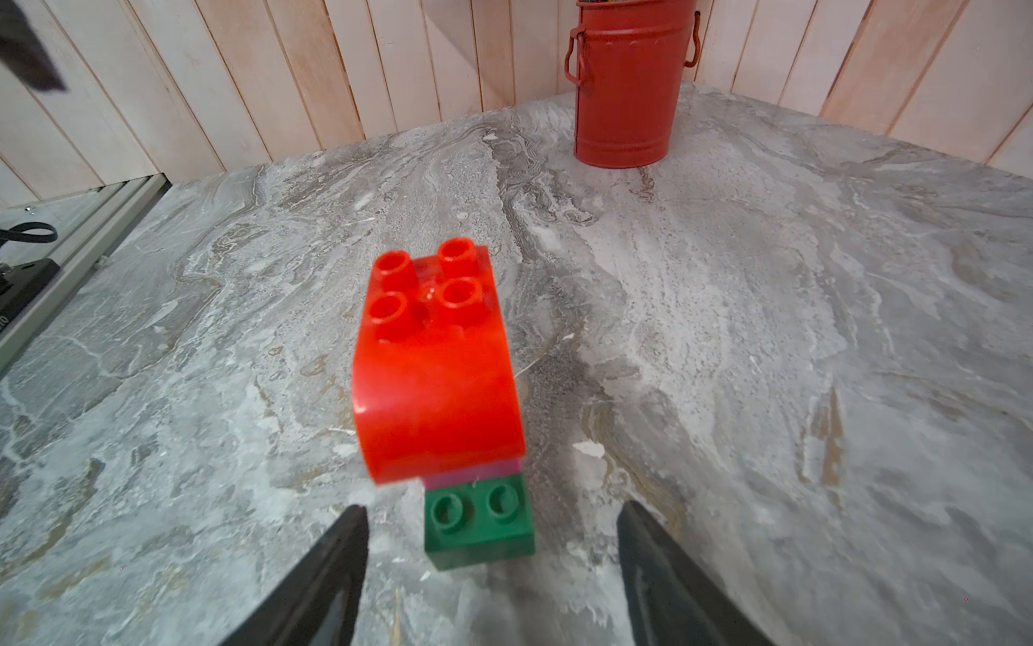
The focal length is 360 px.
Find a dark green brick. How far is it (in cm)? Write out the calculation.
Position in the image: (479, 523)
Endpoints: (425, 531), (531, 513)
Apparent span = √((531 - 425)² + (531 - 513)²) = 108 px
True span ≈ 3.2 cm
Depth = focal length · true span / apparent span = 360 · 3.2 / 108 = 10.7 cm
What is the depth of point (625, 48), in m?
0.29
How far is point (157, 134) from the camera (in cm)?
45.7
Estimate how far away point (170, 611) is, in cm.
13.3
